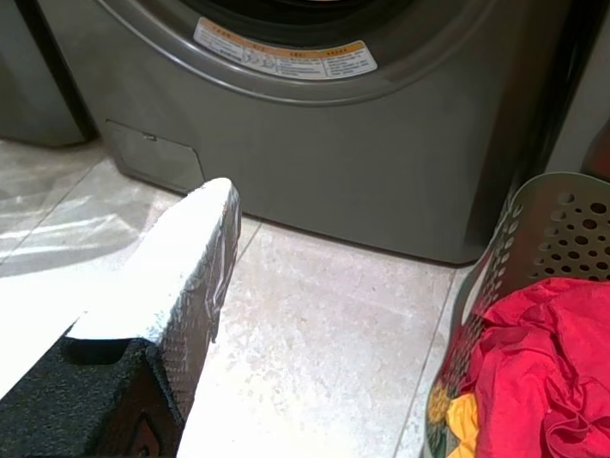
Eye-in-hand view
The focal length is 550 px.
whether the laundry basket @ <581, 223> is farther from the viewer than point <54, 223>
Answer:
no
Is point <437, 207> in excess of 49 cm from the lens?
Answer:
yes
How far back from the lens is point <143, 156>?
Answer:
94.4 cm
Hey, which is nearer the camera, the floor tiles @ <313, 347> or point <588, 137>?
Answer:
point <588, 137>
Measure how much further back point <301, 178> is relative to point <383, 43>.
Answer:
19.0 cm
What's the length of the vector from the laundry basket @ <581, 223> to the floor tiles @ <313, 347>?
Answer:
40.8 cm
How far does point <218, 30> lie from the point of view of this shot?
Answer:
71.6 cm
